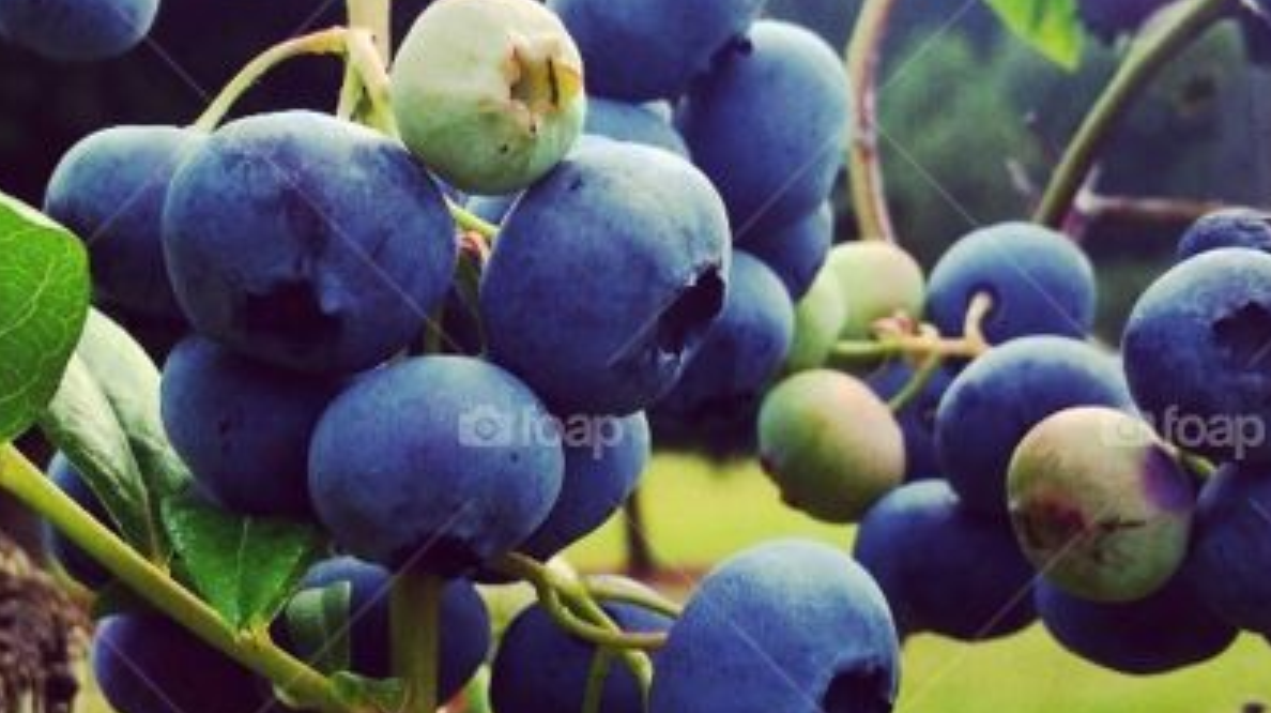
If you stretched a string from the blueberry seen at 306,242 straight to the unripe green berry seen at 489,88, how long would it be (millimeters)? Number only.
14
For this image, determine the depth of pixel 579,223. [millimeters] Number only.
278
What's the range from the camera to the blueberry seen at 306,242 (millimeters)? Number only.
273
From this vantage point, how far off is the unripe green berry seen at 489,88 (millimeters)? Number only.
276
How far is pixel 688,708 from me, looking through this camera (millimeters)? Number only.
287
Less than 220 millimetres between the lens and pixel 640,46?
no
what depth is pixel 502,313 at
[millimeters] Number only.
278
